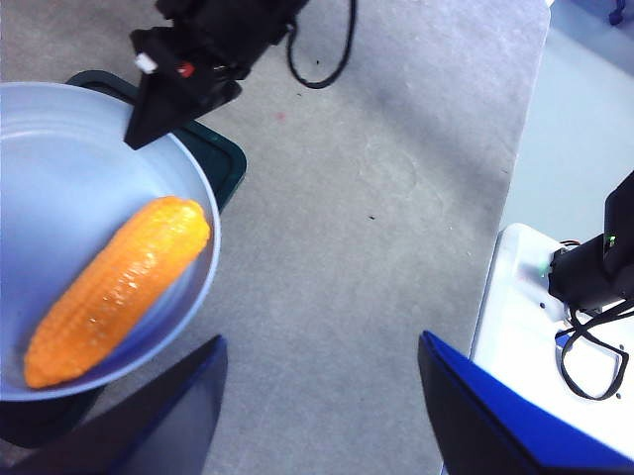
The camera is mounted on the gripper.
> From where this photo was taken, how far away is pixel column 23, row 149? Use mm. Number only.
306
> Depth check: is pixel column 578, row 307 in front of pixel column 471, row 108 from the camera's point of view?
yes
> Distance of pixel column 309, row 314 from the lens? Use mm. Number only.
374
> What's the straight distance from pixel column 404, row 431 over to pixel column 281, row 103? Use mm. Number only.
326
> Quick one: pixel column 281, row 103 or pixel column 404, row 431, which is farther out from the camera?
pixel column 281, row 103
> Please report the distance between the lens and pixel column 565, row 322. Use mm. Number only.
446
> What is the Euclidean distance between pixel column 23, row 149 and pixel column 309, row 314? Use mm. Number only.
238
